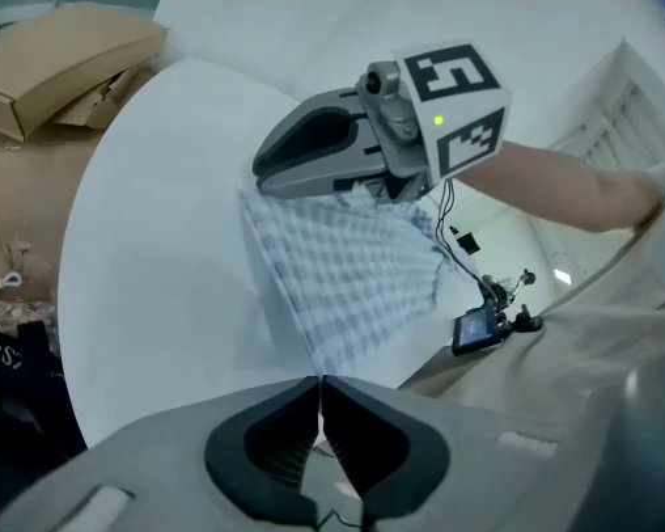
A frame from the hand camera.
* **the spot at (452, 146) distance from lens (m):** 0.111
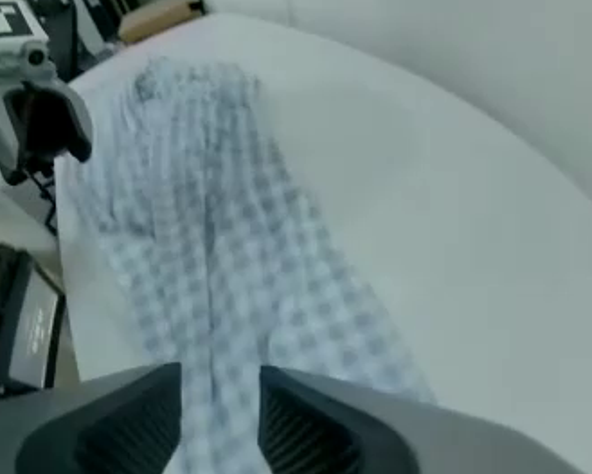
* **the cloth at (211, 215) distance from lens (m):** 0.272
